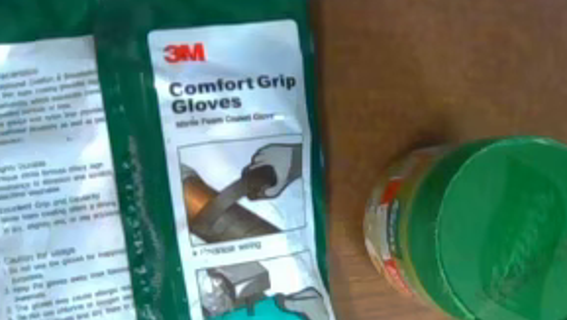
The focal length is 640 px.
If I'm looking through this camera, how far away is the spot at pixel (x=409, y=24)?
About 28.5 cm.

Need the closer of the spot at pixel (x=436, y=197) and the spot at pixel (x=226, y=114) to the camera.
The spot at pixel (x=436, y=197) sits closer.

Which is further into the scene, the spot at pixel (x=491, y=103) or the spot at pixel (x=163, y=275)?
The spot at pixel (x=491, y=103).

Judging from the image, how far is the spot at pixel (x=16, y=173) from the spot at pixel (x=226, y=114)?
~8.0 cm

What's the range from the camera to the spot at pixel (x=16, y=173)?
24.7 cm, roughly.

